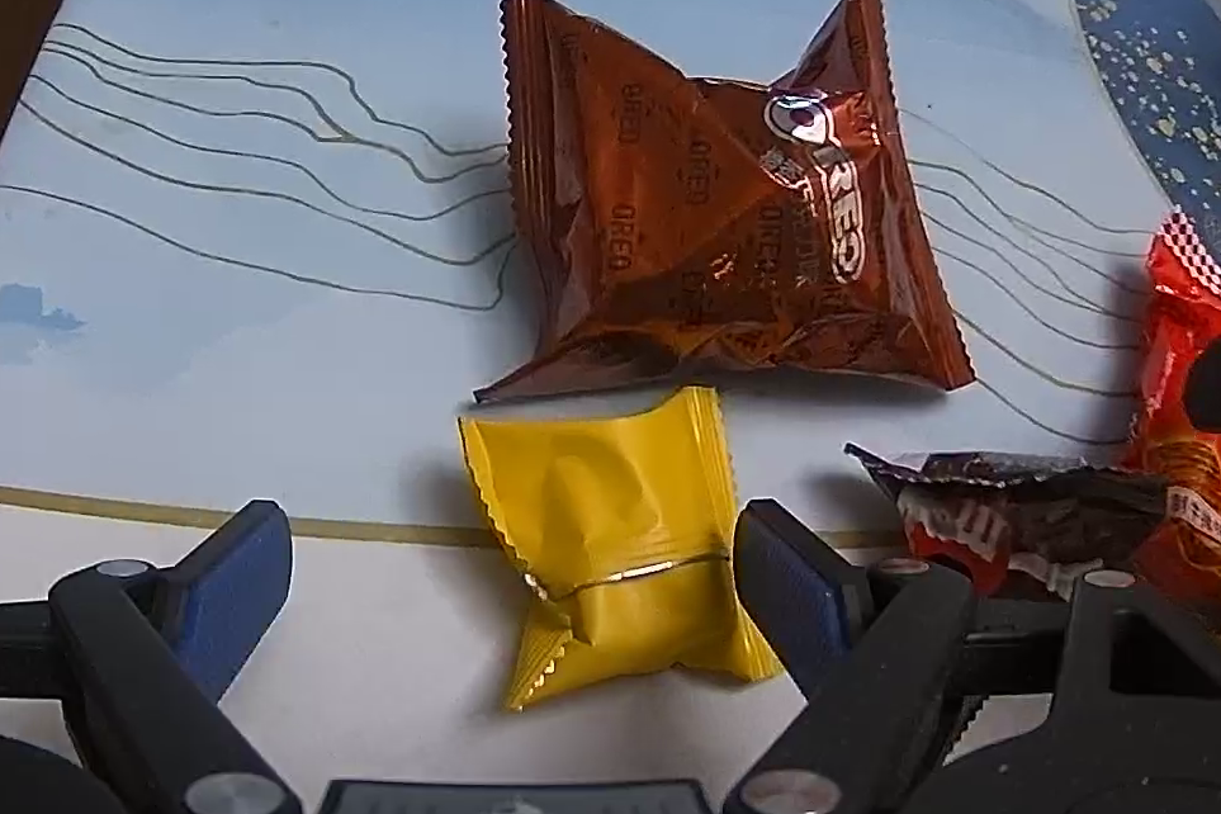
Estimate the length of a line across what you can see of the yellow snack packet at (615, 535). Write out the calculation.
Real size ~ 4.5 cm
Opposite edges: (596, 416), (639, 675)
Size in pixels = sqrt((639 - 596)**2 + (675 - 416)**2) = 263 px
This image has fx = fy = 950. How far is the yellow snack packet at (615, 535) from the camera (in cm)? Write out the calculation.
Depth = focal length * real size / size in pixels = 950 * 4.5 / 263 = 16.3 cm
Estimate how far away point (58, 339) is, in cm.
18.6
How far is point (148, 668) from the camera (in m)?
0.076
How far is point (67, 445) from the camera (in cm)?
17.5
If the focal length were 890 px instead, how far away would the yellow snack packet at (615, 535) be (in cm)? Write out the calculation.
Depth = focal length * real size / size in pixels = 890 * 4.5 / 263 = 15.2 cm
